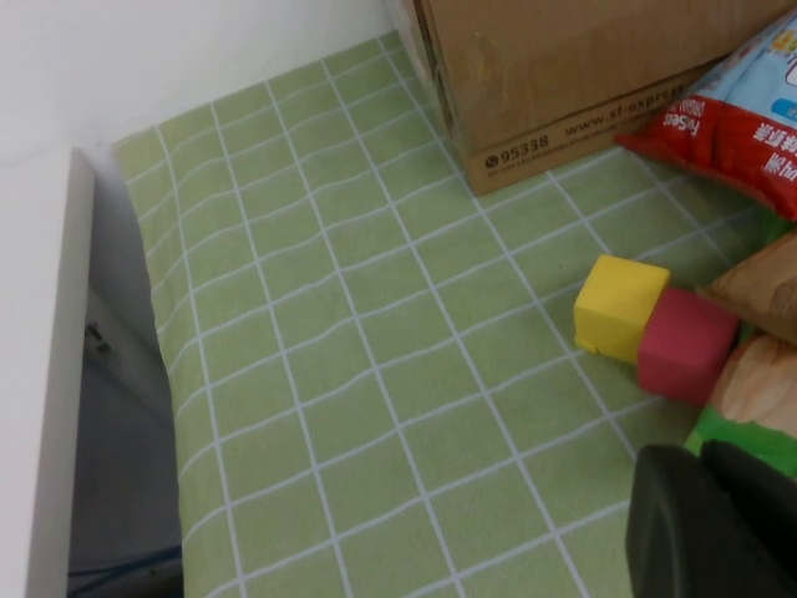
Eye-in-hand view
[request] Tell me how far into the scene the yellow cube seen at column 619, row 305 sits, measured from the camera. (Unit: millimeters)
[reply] 361 millimeters
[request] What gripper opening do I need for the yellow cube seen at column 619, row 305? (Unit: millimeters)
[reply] 35 millimeters
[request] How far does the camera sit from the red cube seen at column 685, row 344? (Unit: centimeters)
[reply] 33.8 centimeters
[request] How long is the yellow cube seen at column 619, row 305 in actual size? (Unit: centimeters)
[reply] 5.0 centimeters
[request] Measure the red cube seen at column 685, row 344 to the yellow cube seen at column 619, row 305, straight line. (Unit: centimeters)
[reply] 3.6 centimeters
